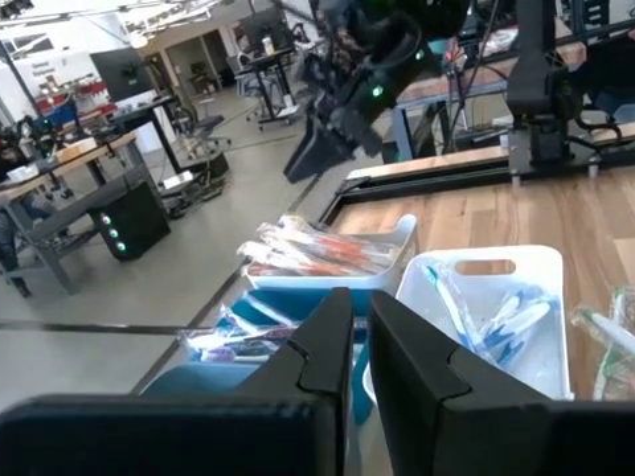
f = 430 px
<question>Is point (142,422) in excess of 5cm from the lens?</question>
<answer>no</answer>
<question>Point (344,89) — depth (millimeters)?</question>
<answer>454mm</answer>
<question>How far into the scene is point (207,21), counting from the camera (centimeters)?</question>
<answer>545.7cm</answer>
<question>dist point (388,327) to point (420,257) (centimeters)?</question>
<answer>36.1cm</answer>
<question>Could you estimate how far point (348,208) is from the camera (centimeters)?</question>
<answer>81.9cm</answer>
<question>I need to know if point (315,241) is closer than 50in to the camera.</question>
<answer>yes</answer>
